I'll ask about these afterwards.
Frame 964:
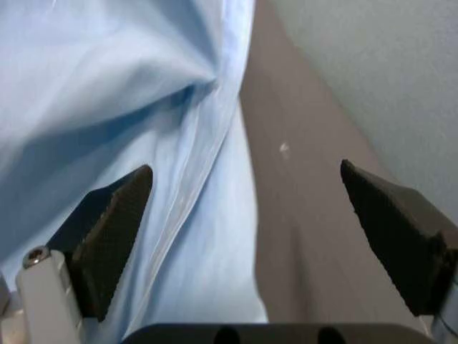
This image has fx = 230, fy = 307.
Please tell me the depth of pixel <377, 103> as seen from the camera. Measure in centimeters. 37.6
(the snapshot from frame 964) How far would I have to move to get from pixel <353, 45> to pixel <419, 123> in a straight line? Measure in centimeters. 13.4
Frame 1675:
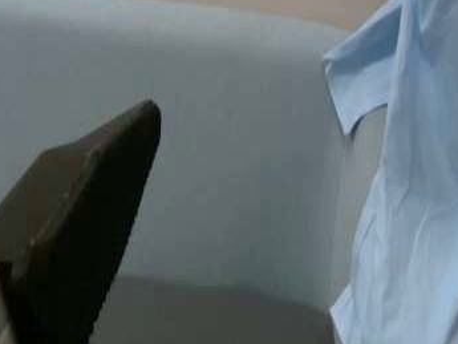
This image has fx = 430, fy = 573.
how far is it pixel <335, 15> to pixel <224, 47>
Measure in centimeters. 21.4
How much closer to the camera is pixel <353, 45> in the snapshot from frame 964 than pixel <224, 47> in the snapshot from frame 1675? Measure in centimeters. 34.6
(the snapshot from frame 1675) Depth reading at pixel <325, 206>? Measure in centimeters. 74.9
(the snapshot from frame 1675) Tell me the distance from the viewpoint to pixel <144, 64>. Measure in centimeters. 75.0
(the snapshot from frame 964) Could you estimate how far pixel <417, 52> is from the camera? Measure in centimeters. 32.8
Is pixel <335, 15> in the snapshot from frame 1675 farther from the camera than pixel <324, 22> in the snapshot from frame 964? yes
